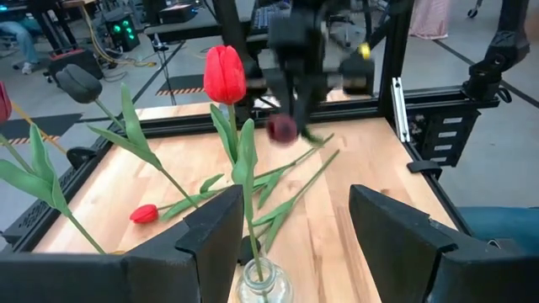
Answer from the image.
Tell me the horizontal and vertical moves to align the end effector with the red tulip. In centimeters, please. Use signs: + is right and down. (-4.8, -4.0)
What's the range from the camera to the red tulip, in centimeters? 21.8
